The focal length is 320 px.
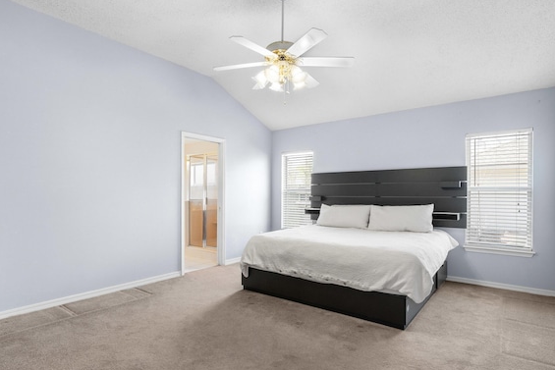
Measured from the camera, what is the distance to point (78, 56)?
3.38 m

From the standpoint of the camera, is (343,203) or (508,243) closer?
(508,243)

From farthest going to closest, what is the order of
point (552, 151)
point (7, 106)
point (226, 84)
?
point (226, 84), point (552, 151), point (7, 106)

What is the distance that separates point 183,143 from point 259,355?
123 inches

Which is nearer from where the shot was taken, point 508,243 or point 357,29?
point 357,29

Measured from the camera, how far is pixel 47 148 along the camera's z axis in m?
3.12

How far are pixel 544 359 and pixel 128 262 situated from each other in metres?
4.01

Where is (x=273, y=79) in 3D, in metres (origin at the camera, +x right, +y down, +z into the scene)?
(-0.04, -0.93, 2.82)

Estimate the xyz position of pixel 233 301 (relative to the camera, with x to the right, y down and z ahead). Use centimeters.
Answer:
(-47, 125, 337)

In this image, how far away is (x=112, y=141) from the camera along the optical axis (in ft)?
12.1

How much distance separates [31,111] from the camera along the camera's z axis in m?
3.02

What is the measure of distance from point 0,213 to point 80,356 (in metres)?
1.59

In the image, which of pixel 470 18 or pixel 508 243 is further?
pixel 508 243

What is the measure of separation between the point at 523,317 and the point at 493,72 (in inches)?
102

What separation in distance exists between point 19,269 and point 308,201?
4.12 m

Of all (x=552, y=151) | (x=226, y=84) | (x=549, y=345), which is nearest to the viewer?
(x=549, y=345)

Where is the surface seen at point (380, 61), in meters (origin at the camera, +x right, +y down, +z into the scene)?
(1.21, -1.45, 3.79)

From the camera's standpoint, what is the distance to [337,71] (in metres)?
4.13

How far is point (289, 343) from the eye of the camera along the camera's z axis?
241 centimetres

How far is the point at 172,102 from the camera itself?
4315 millimetres

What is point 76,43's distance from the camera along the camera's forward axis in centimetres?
337

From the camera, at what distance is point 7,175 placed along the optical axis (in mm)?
2857

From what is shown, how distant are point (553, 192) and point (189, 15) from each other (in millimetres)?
4392
